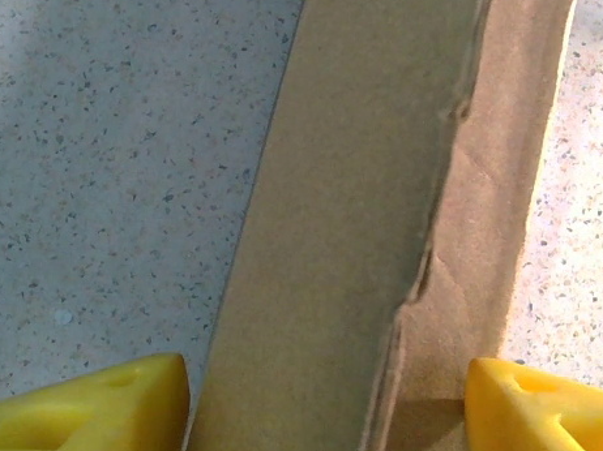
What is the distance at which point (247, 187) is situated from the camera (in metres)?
0.247

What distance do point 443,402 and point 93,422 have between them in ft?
0.176

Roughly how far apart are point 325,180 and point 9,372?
212mm

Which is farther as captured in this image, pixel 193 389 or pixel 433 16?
pixel 193 389

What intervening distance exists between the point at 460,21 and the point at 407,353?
0.058 metres

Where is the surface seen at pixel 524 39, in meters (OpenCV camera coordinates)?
(0.042, -0.035, 0.091)

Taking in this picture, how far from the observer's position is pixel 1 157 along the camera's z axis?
23.9cm

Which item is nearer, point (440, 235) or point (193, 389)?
point (440, 235)

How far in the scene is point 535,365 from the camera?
0.256 m

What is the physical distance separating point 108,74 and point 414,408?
221 mm

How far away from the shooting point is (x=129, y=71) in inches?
9.62

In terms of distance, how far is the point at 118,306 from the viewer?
0.793ft

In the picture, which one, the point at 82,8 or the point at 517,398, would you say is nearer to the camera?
the point at 517,398

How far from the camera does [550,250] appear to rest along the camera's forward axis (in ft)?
0.846

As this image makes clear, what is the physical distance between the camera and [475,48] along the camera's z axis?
0.085 metres

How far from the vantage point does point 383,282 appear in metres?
0.081

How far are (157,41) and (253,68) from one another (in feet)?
0.160

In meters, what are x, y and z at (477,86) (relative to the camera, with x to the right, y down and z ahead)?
(0.030, -0.024, 0.086)

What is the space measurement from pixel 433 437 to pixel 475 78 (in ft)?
0.199

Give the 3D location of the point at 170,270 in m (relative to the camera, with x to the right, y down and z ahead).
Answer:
(-0.062, 0.021, 0.244)

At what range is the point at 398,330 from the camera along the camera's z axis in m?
0.079
